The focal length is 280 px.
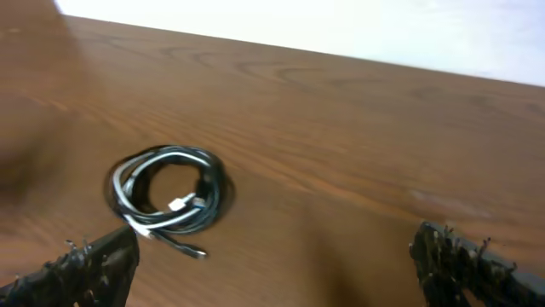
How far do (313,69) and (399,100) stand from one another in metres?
0.17

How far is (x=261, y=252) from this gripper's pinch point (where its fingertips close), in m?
0.20

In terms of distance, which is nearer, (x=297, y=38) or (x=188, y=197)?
(x=188, y=197)

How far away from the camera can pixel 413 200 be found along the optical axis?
0.31m

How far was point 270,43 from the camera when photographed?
2.005 ft

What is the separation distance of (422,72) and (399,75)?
44 millimetres

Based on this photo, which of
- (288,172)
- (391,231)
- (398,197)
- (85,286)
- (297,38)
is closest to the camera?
(85,286)

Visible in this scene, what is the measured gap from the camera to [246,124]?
42.7cm

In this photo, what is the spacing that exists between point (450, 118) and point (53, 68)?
2.565 ft

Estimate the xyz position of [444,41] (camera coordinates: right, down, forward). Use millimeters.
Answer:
(298, -189, 468)

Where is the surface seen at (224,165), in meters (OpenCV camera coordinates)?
(-0.061, 0.017, 0.372)

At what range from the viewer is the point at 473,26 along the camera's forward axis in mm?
437

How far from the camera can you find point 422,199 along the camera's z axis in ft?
1.03

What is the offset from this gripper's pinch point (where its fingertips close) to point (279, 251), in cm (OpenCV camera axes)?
(1.0, 6.8, 18.9)

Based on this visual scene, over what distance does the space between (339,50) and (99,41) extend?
0.59 meters

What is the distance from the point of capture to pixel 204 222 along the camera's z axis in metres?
0.30

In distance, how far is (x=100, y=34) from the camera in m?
0.72

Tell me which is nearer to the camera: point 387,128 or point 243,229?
point 243,229

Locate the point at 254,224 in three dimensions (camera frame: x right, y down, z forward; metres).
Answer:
(-0.017, 0.080, 0.307)

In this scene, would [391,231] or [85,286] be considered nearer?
[85,286]

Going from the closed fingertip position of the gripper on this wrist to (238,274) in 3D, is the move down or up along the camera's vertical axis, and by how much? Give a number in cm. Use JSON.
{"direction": "down", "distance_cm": 8.5}

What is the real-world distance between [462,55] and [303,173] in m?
0.37

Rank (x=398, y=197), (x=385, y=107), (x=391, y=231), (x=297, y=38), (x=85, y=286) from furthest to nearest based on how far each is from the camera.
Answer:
1. (x=297, y=38)
2. (x=385, y=107)
3. (x=398, y=197)
4. (x=391, y=231)
5. (x=85, y=286)

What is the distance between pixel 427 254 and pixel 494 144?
0.38 metres

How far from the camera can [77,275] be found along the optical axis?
0.07 m

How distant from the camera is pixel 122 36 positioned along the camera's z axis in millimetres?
702

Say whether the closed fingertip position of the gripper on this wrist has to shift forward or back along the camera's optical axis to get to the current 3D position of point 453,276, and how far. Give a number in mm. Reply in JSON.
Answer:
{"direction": "back", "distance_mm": 19}
